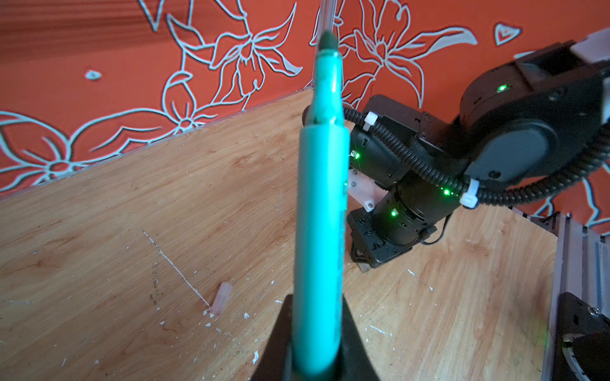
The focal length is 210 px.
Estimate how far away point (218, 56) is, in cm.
49.9
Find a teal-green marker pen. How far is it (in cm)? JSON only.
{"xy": [321, 197], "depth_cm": 5.7}
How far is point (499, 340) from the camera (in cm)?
29.5
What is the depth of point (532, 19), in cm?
38.6
